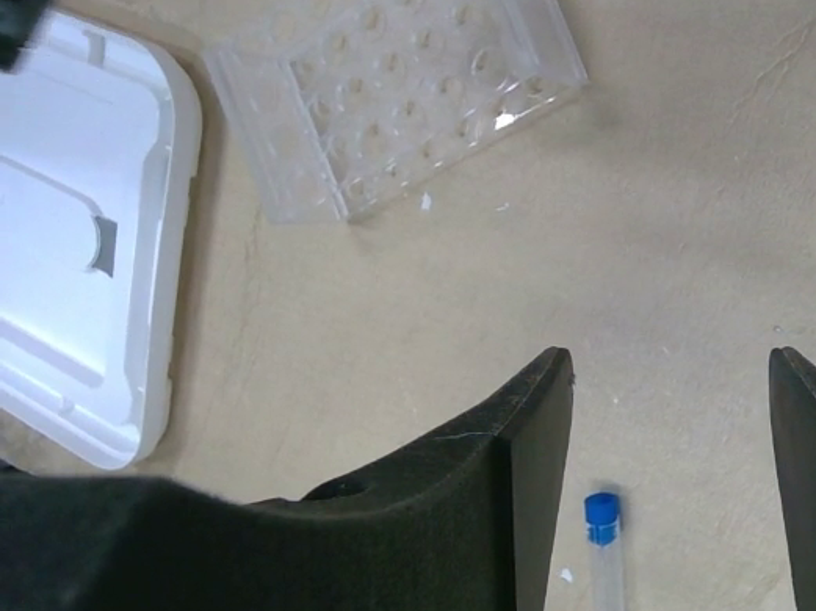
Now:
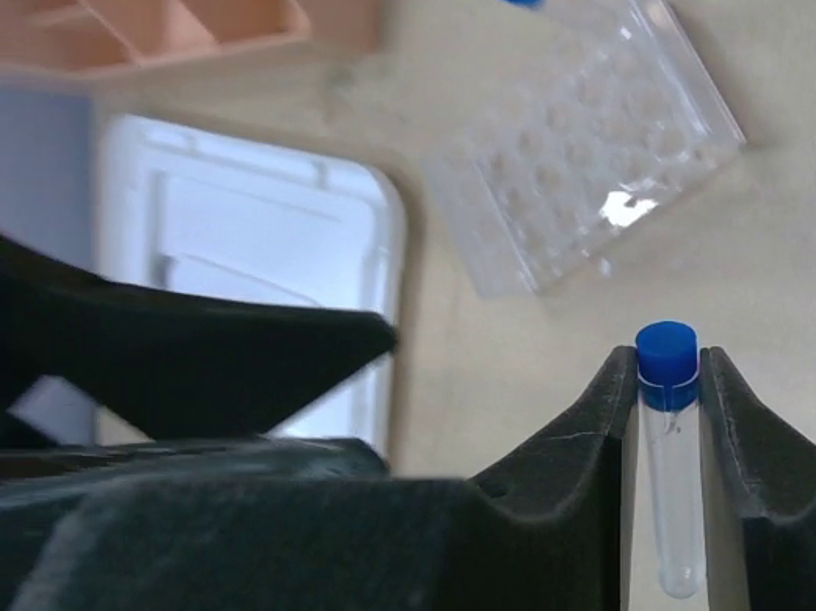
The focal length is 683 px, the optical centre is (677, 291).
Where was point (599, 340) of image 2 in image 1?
[417, 282]
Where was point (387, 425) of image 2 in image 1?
[172, 347]
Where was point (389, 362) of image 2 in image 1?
[176, 278]
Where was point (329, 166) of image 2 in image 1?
[106, 39]
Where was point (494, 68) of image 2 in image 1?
out of view
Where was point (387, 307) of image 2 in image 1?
[173, 216]
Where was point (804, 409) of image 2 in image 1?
[622, 380]
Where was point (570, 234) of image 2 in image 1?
[388, 159]
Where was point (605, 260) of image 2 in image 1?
[425, 194]
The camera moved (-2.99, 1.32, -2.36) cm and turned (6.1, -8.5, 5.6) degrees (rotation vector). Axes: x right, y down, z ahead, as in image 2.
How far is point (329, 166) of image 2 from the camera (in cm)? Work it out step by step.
In image 1: (106, 39)
Lens distortion: too large to triangulate
Depth ≈ 39.1 cm
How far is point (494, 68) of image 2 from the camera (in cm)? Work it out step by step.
In image 1: out of view, so can't triangulate
Depth ≈ 33.8 cm
